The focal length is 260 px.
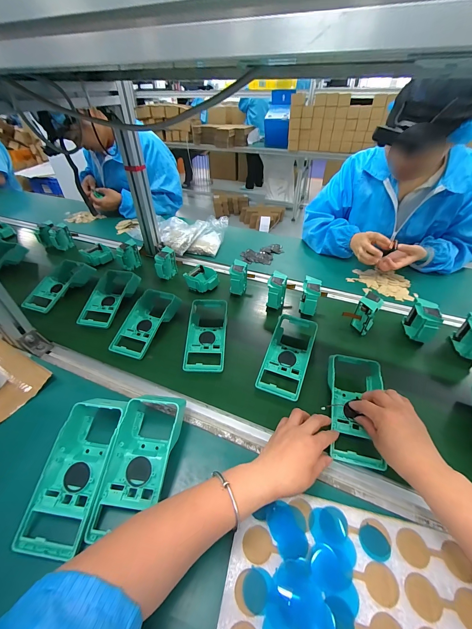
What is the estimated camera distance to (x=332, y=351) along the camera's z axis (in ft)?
1.858

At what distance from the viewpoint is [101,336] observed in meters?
0.586

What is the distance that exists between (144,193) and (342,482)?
82.6 centimetres

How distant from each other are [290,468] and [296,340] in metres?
0.325

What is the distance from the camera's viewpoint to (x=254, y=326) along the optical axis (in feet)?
2.129

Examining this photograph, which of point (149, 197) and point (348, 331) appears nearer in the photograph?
point (348, 331)

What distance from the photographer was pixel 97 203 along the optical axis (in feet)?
3.775

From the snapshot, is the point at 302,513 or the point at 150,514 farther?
the point at 302,513

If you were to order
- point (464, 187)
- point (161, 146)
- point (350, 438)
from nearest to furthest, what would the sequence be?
point (350, 438)
point (464, 187)
point (161, 146)

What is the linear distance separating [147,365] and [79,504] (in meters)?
0.243

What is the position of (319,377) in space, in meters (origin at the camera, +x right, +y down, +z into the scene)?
(0.167, 0.125, 0.513)

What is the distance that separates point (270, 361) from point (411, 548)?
307mm

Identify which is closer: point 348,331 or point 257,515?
point 257,515

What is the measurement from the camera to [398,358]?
566 mm

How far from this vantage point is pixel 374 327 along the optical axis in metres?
0.614

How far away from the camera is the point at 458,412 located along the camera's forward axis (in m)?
0.455

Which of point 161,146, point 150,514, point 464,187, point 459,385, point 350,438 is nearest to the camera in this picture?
point 150,514

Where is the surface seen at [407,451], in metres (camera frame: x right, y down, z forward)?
(0.215, 0.171, 0.321)

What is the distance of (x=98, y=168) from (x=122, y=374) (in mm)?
1131

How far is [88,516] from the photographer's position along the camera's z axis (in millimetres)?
319

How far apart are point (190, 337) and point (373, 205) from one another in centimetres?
73.3

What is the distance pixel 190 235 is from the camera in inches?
34.09

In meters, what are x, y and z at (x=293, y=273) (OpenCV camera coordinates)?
(0.177, -0.126, 0.794)
